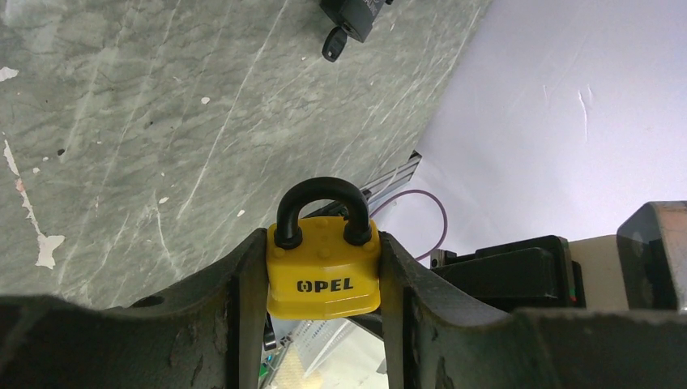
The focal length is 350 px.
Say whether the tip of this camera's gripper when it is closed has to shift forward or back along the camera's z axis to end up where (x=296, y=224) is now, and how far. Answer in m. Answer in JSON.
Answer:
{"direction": "back", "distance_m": 0.024}

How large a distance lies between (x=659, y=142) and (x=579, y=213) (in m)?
0.16

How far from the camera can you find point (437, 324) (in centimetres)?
6.0

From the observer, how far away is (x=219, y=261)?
105 millimetres

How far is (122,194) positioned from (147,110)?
0.232 ft

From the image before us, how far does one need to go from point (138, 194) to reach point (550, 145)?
62.3 centimetres

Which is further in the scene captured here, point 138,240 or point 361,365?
point 361,365

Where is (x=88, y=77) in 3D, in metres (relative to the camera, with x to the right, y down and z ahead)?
(-0.142, -0.067, 0.194)

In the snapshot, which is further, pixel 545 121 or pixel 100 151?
pixel 545 121

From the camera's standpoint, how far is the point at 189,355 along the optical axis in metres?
0.06

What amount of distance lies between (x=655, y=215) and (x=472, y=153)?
603mm

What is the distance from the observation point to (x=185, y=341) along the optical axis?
62 millimetres

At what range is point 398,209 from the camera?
86.9 cm

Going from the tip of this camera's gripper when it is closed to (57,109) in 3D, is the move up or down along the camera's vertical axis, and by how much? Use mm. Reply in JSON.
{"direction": "up", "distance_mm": 66}

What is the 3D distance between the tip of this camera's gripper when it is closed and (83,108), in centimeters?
17.0

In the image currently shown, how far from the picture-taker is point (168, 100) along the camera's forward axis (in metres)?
0.24

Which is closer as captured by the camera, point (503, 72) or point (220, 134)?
point (220, 134)

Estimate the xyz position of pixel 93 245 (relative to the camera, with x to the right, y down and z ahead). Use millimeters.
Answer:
(-195, 39, 271)

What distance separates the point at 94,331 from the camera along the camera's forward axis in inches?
1.66

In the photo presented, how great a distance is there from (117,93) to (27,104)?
44 mm

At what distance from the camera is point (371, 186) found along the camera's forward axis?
0.67m

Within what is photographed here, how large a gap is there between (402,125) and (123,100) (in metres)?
0.44

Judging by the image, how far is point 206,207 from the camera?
34.5cm

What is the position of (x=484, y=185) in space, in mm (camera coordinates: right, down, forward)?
(287, -22, 704)

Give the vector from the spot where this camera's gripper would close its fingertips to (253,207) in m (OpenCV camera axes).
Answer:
(-0.097, -0.005, 0.257)

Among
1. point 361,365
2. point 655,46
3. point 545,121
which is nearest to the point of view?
point 655,46

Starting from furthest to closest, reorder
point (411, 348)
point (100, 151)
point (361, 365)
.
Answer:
point (361, 365)
point (100, 151)
point (411, 348)
